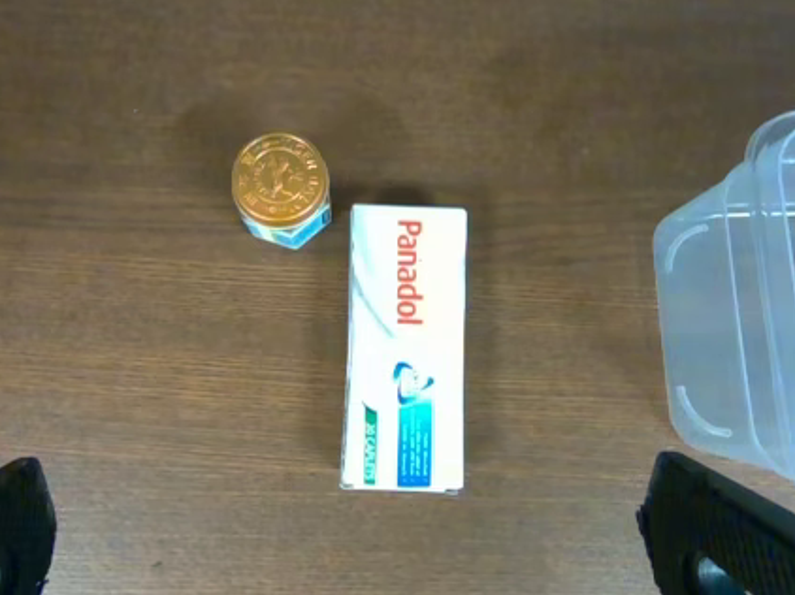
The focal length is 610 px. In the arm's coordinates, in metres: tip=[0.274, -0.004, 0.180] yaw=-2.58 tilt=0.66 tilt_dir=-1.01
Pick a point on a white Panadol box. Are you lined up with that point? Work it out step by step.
White Panadol box: at (404, 405)
Spot straight below the gripper: (352, 433)
Error right in the image ≈ 0.021 m
Error up in the image ≈ 0.011 m
Image right, in the arm's axes = (cos(yaw), sin(yaw)) = (cos(-2.58), sin(-2.58)) = (-0.846, -0.533)
Image up, in the arm's axes = (-sin(yaw), cos(yaw)) = (0.533, -0.846)
Move = error right × image right + error up × image up = 0.021 × (-0.846, -0.533) + 0.011 × (0.533, -0.846) = (-0.012, -0.020) m
Target = tip + move = (0.274, -0.004) + (-0.012, -0.020) = (0.262, -0.024) m
Length of the move = √((-0.012)² + (-0.020)²) = 0.023 m
Lined up (within 0.02 m)? 0.023 ≥ 0.02, so no
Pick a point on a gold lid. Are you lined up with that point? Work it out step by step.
Gold lid: at (279, 176)
Spot straight below the gripper: (352, 433)
Error right in the image ≈ -0.030 m
Error up in the image ≈ 0.102 m
Image right, in the arm's axes = (cos(yaw), sin(yaw)) = (cos(-2.58), sin(-2.58)) = (-0.846, -0.533)
Image up, in the arm's axes = (-sin(yaw), cos(yaw)) = (0.533, -0.846)
Move = error right × image right + error up × image up = -0.030 × (-0.846, -0.533) + 0.102 × (0.533, -0.846) = (0.080, -0.070) m
Target = tip + move = (0.274, -0.004) + (0.080, -0.070) = (0.354, -0.074) m
Length of the move = √(0.080² + (-0.070)²) = 0.106 m
Lined up (within 0.02 m)? 0.106 ≥ 0.02, so no
